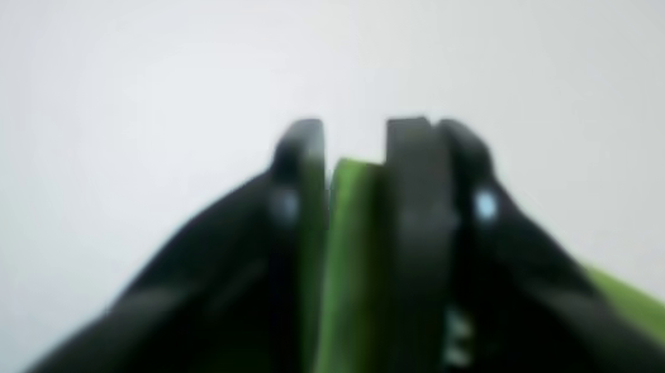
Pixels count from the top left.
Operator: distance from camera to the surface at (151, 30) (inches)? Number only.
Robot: 5.4
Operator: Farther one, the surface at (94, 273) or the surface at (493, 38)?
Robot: surface at (493, 38)
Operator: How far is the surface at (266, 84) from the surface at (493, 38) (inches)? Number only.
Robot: 2.0
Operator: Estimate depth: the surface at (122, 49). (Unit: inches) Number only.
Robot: 5.3
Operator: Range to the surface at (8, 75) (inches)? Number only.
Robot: 5.1
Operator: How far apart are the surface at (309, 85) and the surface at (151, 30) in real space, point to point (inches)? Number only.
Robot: 1.3
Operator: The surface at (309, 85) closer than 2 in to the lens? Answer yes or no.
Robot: No
